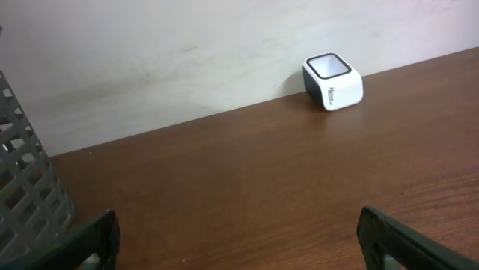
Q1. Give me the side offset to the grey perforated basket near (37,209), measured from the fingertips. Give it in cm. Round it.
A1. 24 cm left to line up with the grey perforated basket near (37,209).

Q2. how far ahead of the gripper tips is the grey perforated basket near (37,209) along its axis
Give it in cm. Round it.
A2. Around 14 cm to go.

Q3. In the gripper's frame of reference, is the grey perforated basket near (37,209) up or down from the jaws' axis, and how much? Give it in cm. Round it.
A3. The up/down move of the end effector in its own frame that lines it up with the grey perforated basket near (37,209) is 13 cm down.

